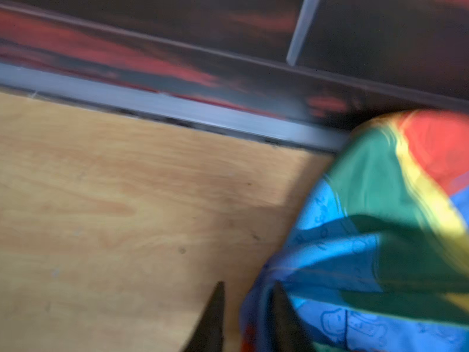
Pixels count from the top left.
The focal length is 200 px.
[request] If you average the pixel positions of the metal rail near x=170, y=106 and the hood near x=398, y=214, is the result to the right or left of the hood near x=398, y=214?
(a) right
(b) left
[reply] (b) left
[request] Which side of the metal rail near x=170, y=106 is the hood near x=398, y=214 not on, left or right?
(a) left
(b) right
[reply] (a) left
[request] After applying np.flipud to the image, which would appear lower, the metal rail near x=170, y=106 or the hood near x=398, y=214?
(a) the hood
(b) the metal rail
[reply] (b) the metal rail
